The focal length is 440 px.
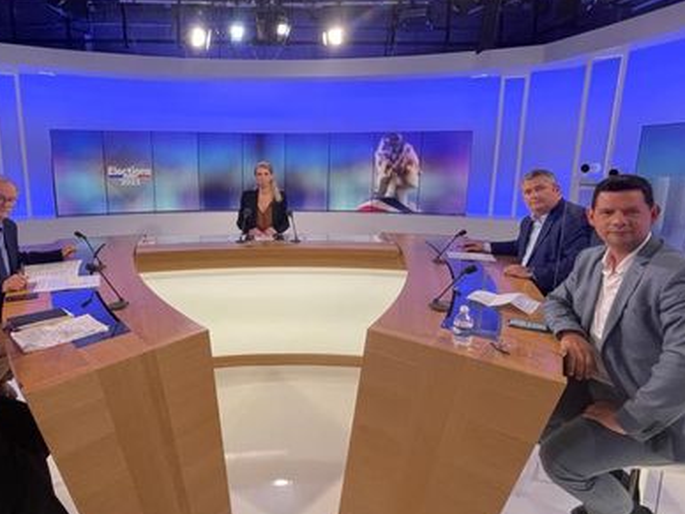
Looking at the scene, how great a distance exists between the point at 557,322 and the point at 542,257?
3.51 feet

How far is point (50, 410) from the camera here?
1.22 metres

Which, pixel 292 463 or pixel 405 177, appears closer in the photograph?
pixel 292 463

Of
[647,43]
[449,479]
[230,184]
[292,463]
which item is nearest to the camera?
[449,479]

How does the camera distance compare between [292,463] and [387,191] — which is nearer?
[292,463]

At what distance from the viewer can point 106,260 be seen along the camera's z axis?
2.74 metres

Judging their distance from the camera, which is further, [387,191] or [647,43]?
[387,191]

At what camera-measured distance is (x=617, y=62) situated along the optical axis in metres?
4.80

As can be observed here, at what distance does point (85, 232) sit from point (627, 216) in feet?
18.4

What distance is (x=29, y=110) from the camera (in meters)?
4.98

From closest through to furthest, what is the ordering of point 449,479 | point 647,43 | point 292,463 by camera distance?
point 449,479
point 292,463
point 647,43

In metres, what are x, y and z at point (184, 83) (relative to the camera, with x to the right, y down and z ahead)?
(-2.20, -2.39, 5.75)

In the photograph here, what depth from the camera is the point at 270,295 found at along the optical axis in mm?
3544

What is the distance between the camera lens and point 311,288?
11.7 ft

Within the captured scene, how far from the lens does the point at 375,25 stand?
254 inches

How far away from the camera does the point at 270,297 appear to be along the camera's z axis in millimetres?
3549

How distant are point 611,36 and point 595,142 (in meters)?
1.07

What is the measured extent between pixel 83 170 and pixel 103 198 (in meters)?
0.43

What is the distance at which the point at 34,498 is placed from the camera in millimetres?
1266

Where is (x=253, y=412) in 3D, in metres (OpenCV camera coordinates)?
(-0.61, 1.02, 2.87)

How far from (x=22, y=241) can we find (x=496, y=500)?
5.66 meters

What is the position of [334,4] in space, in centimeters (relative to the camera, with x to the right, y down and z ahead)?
(-12, -272, 470)

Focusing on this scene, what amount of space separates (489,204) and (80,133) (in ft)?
17.7
